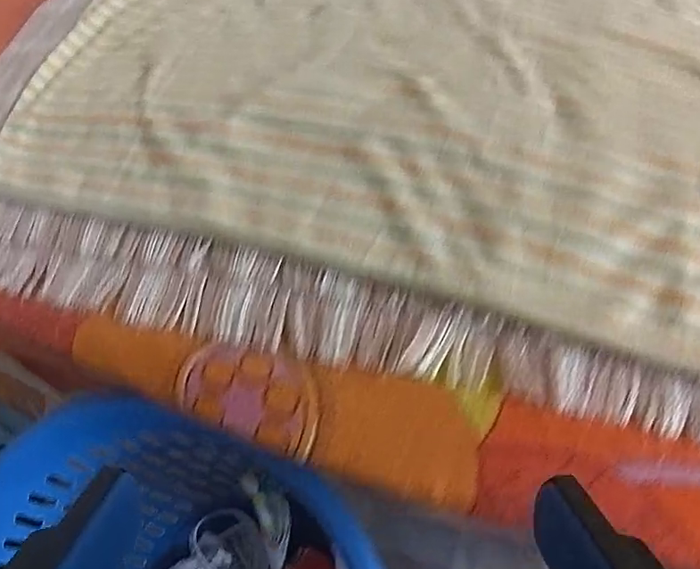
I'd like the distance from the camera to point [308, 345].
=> About 18.3cm.
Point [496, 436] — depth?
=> Close to 16.1cm.
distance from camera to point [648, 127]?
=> Maybe 19.2cm.
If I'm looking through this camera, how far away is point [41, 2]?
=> About 36.8cm.
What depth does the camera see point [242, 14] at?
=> Estimated at 26.5cm.
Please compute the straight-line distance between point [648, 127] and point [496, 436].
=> It comes to 13.8cm.
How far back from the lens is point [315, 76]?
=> I'd say 23.0cm.
